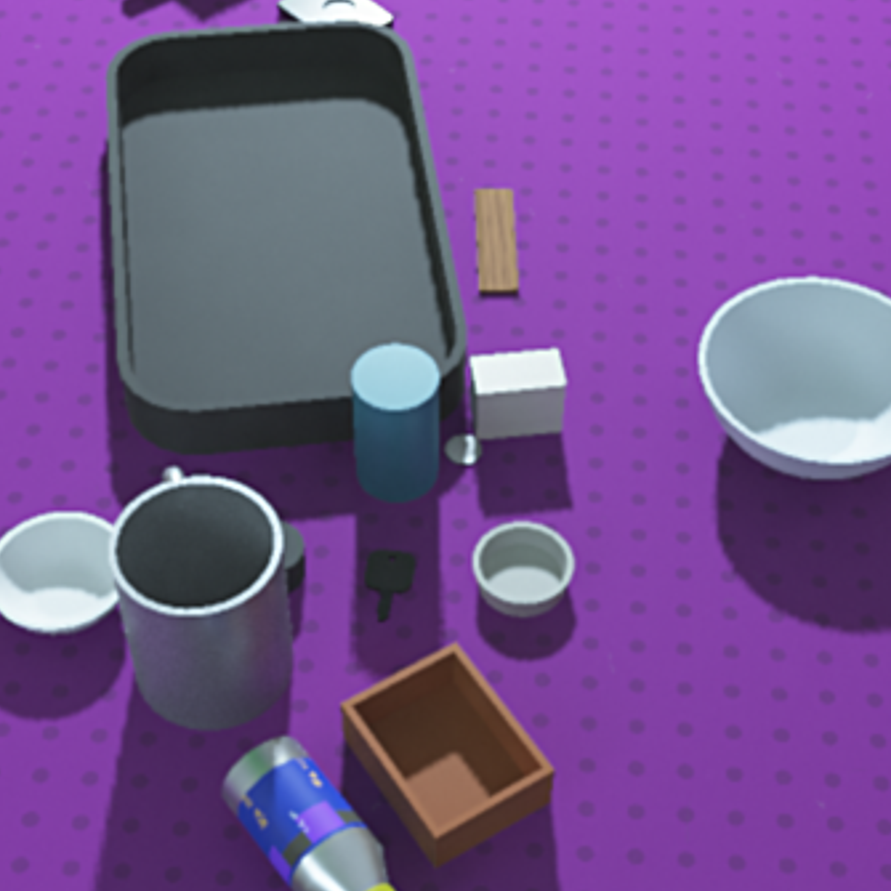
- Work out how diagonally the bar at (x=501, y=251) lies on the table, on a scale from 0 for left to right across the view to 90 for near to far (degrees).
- 89 deg
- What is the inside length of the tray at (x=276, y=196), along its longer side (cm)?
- 34.0 cm
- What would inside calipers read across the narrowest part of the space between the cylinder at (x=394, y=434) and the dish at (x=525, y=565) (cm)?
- 5.6 cm
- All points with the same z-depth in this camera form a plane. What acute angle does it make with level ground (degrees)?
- 40 deg
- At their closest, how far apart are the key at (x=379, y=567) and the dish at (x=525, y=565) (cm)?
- 3.6 cm
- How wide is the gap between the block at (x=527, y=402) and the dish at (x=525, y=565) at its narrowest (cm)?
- 8.0 cm
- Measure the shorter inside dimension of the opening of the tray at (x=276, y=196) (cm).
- 19.8 cm
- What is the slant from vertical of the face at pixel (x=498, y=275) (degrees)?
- 89 deg
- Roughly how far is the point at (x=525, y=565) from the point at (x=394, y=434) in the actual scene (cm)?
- 10.6 cm
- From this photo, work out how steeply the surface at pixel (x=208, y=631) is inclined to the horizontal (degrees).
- 90 deg
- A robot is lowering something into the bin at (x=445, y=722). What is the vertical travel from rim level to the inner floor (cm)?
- 2.9 cm
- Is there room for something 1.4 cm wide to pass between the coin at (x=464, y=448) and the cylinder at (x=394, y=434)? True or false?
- false
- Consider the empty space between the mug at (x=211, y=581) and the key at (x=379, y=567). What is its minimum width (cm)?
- 5.0 cm
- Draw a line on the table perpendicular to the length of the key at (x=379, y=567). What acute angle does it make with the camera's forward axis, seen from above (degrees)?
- 82 deg
